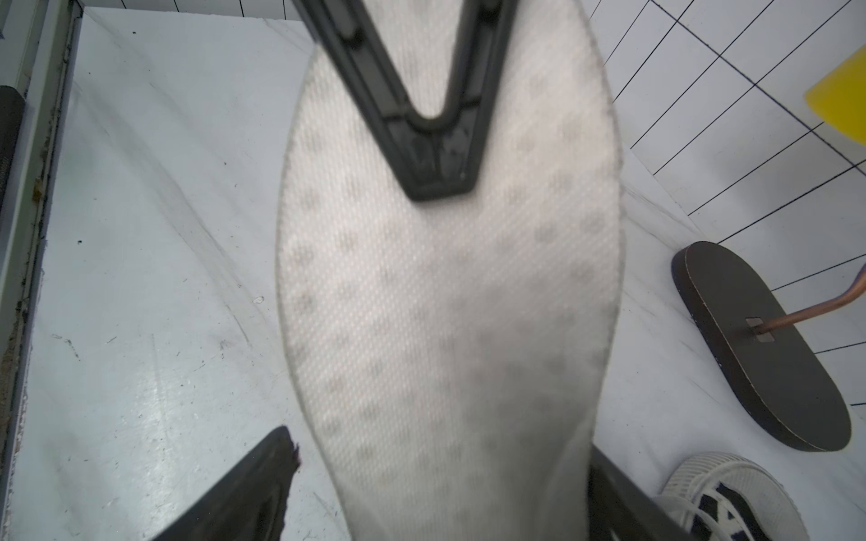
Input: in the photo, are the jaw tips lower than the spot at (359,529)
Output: no
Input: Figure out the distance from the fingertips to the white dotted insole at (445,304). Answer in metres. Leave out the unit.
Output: 0.051
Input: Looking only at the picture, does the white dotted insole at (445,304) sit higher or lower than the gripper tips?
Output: higher
